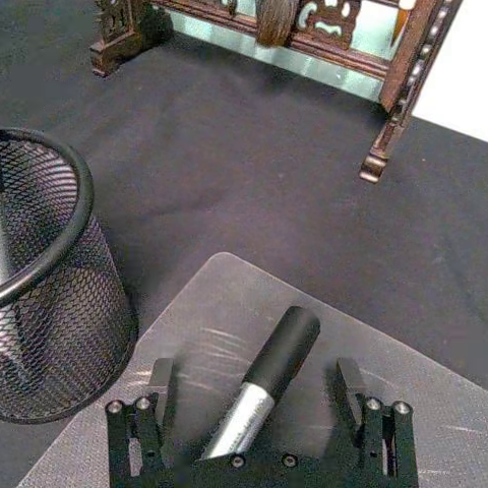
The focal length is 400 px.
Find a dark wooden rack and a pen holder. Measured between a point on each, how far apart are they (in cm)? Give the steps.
Dark wooden rack: pixel (133, 25), depth ≈ 35.7 cm
Pen holder: pixel (34, 348), depth ≈ 13.8 cm
Gap in the image plane ≈ 23.3 cm
Depth gap = 35.7 − 13.8 = 21.9 cm
Total distance = √(gap in the image plane² + depth gap²) = √(23.3² + 21.9²) = 32.0 cm
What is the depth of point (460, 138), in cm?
31.9
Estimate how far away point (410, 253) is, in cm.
24.6
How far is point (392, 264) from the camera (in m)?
0.24
